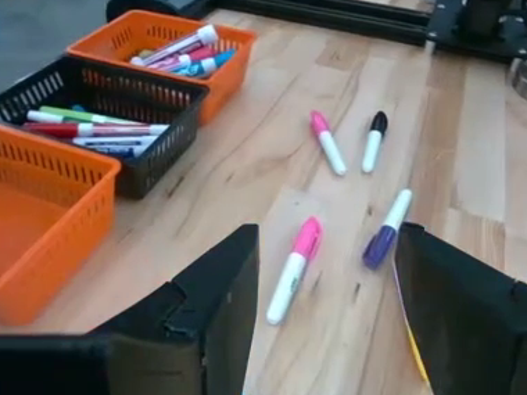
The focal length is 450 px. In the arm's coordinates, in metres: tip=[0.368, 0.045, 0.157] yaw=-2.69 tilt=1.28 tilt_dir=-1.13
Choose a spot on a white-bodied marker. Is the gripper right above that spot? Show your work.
White-bodied marker: at (380, 122)
Where the gripper would land: below the picture
Error right in the picture ≈ 0.077 m
Error up in the picture ≈ 0.292 m
Picture right, in the arm's axes = (cos(yaw), sin(yaw)) = (cos(-2.69), sin(-2.69)) = (-0.900, -0.436)
Picture up, in the arm's axes = (-sin(yaw), cos(yaw)) = (0.436, -0.900)
Move = error right × picture right + error up × picture up = 0.077 × (-0.900, -0.436) + 0.292 × (0.436, -0.900) = (0.058, -0.296) m
Target = tip + move = (0.368, 0.045) + (0.058, -0.296) = (0.426, -0.251) m
Length of the move = √(0.058² + (-0.296)²) = 0.302 m
Lined up (within 0.02 m)? 0.302 ≥ 0.02, so no
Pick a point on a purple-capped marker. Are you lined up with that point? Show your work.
Purple-capped marker: at (380, 243)
Where the gripper would land: below the picture
Error right in the picture ≈ 0.054 m
Error up in the picture ≈ 0.144 m
Picture right, in the arm's axes = (cos(yaw), sin(yaw)) = (cos(-2.69), sin(-2.69)) = (-0.900, -0.436)
Picture up, in the arm's axes = (-sin(yaw), cos(yaw)) = (0.436, -0.900)
Move = error right × picture right + error up × picture up = 0.054 × (-0.900, -0.436) + 0.144 × (0.436, -0.900) = (0.014, -0.153) m
Target = tip + move = (0.368, 0.045) + (0.014, -0.153) = (0.382, -0.108) m
Length of the move = √(0.014² + (-0.153)²) = 0.154 m
Lined up (within 0.02 m)? 0.154 ≥ 0.02, so no
